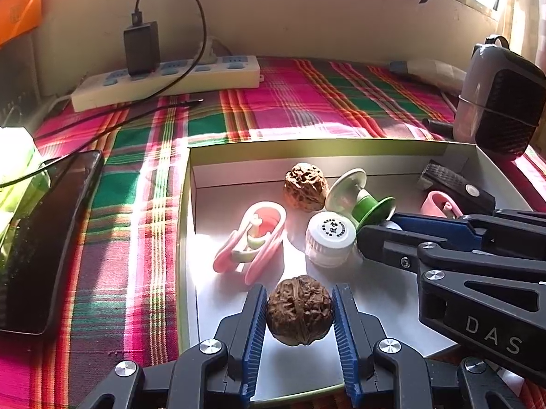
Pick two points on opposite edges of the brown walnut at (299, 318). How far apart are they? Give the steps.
True size ≈ 2.9 cm
Opposite edges: (296, 276), (302, 345)
Apparent size = √((302 − 296)² + (345 − 276)²) = 69 px
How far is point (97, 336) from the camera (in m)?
0.11
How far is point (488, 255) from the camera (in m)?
0.09
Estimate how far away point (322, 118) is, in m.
0.28
